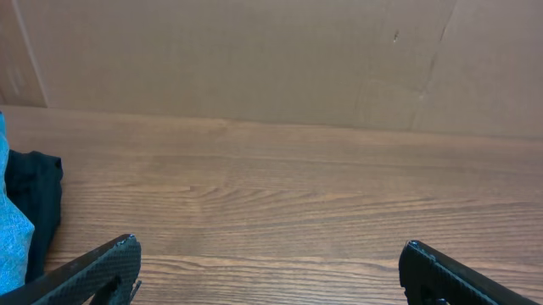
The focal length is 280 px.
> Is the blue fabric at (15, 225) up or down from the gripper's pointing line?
Down
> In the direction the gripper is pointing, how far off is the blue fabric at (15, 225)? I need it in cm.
About 9.2cm
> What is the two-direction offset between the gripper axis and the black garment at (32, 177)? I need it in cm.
Left by 25.8cm and down by 8.1cm
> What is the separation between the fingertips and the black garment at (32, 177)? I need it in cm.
About 32.6cm
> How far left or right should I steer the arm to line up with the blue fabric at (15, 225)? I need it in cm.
Left by 19.6cm
